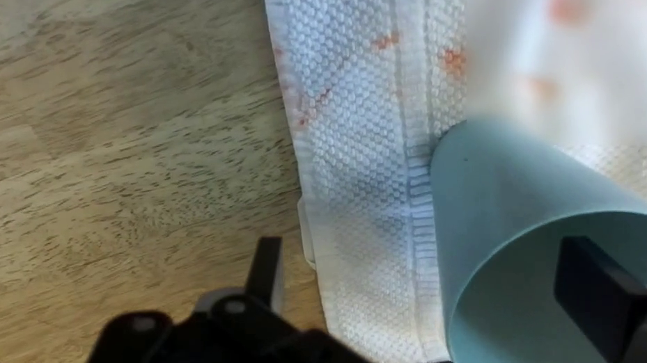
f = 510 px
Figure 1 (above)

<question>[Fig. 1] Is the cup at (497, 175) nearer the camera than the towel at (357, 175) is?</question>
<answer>Yes.</answer>
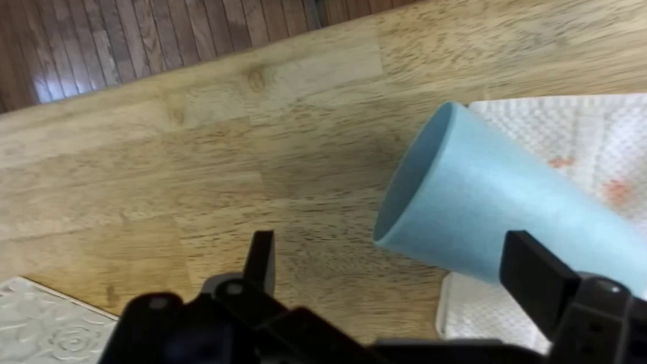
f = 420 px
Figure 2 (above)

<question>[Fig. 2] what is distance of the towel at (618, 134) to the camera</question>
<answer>25.2 cm.</answer>
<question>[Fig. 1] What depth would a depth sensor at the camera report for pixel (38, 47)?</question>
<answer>26.5 cm.</answer>
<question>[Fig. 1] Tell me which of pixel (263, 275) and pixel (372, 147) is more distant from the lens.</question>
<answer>Pixel (372, 147).</answer>
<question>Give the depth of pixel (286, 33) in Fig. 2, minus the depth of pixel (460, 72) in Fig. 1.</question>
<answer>97.6 cm.</answer>
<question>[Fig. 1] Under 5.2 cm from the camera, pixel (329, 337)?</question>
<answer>No.</answer>
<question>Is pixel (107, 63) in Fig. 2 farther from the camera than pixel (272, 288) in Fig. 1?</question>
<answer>Yes.</answer>
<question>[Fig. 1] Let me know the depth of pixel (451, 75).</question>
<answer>26.4 cm.</answer>
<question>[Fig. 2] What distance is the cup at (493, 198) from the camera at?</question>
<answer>19.6 cm.</answer>
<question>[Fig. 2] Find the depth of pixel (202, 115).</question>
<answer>31.9 cm.</answer>
